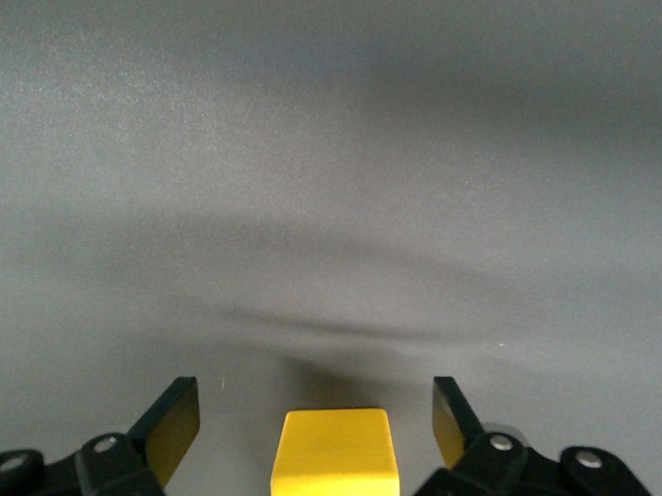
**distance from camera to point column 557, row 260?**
19.2 centimetres

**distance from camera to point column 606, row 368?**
19.9 centimetres

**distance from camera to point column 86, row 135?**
18.4 centimetres

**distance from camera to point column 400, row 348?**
19.8 centimetres

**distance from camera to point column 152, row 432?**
11.5 centimetres

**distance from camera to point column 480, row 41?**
17.8 centimetres

